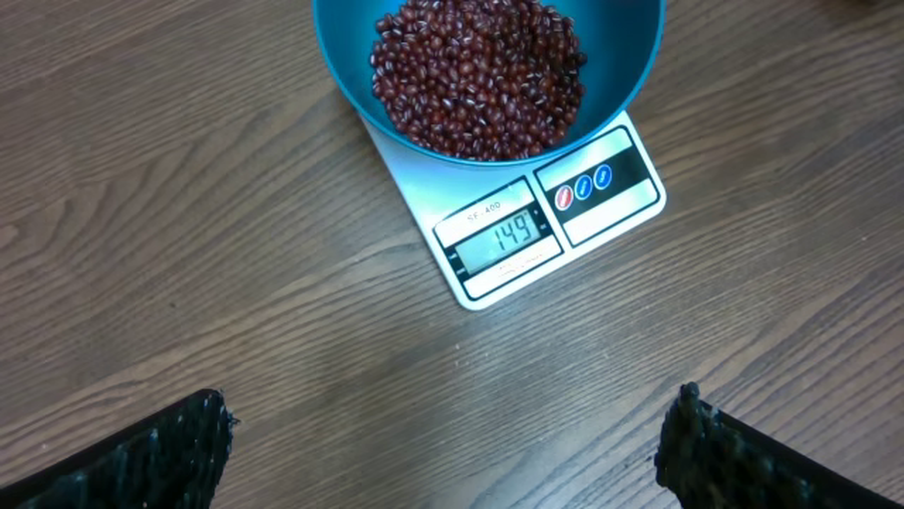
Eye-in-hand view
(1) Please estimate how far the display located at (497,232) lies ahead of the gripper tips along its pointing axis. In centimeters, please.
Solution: Roughly 19.6 centimeters
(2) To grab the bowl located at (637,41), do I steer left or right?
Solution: Right
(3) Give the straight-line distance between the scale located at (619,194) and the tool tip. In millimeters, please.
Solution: Roughly 238 millimeters
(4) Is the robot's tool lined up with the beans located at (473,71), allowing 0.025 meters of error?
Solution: No
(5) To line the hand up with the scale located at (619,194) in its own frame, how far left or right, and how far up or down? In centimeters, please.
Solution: Right by 10.7 centimeters, down by 2.2 centimeters
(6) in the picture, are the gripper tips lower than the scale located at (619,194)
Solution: Yes
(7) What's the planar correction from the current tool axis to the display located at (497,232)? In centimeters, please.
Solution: Right by 2.8 centimeters, down by 4.2 centimeters
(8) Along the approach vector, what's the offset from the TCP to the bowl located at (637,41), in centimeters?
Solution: Roughly 18.4 centimeters
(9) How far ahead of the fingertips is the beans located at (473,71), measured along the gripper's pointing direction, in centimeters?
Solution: Roughly 20.4 centimeters
